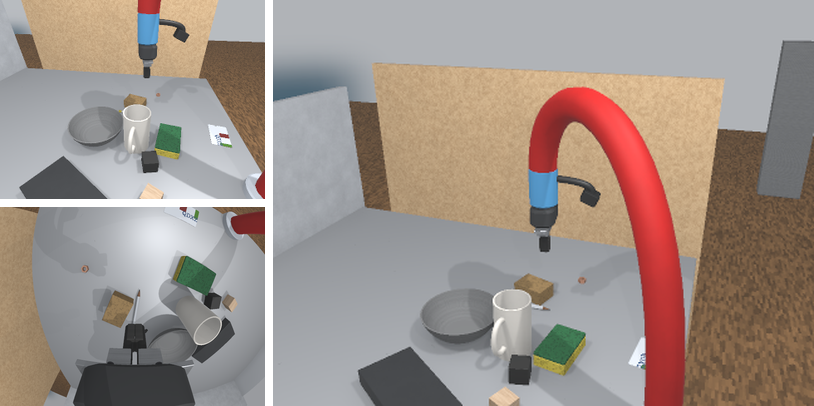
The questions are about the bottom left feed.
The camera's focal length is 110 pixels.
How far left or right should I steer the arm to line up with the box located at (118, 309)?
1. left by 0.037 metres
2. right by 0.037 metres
1.
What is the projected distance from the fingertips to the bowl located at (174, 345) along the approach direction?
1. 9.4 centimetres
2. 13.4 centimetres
2.
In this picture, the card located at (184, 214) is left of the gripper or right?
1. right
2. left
1.
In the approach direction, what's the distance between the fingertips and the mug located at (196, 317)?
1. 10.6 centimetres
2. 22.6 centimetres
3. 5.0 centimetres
3.
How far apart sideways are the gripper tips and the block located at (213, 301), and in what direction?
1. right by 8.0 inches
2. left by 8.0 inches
1.
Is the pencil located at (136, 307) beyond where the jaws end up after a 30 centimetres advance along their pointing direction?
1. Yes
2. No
2.
